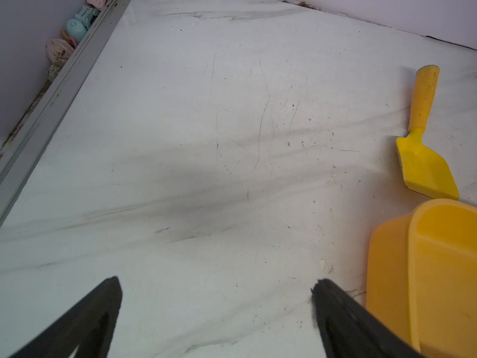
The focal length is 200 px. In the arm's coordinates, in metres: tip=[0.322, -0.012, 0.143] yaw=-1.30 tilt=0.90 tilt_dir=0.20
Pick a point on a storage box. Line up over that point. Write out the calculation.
Storage box: pixel (449, 279)
Going straight down, the gripper lands at: (209, 281)
Offset right in the image ≈ 0.266 m
Offset up in the image ≈ 0.001 m
Image right, in the arm's axes = (cos(yaw), sin(yaw)) = (cos(-1.30), sin(-1.30)) = (0.267, -0.964)
Image up, in the arm's axes = (-sin(yaw), cos(yaw)) = (0.964, 0.267)
Move = offset right * image right + offset up * image up = 0.266 * (0.267, -0.964) + 0.001 * (0.964, 0.267) = (0.072, -0.256) m
New position = tip + move = (0.322, -0.012) + (0.072, -0.256) = (0.394, -0.268) m
Distance to move = sqrt(0.072^2 + (-0.256)^2) = 0.266 m
Lined up to begin with (within 0.02 m)? 0.266 >= 0.02, so no
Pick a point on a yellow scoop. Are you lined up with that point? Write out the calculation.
Yellow scoop: pixel (421, 167)
Going straight down, the gripper lands at: (209, 281)
Offset right in the image ≈ 0.280 m
Offset up in the image ≈ 0.127 m
Image right, in the arm's axes = (cos(yaw), sin(yaw)) = (cos(-1.30), sin(-1.30)) = (0.267, -0.964)
Image up, in the arm's axes = (-sin(yaw), cos(yaw)) = (0.964, 0.267)
Move = offset right * image right + offset up * image up = 0.280 * (0.267, -0.964) + 0.127 * (0.964, 0.267) = (0.197, -0.236) m
New position = tip + move = (0.322, -0.012) + (0.197, -0.236) = (0.519, -0.248) m
Distance to move = sqrt(0.197^2 + (-0.236)^2) = 0.307 m
Lined up (within 0.02 m)? 0.307 >= 0.02, so no
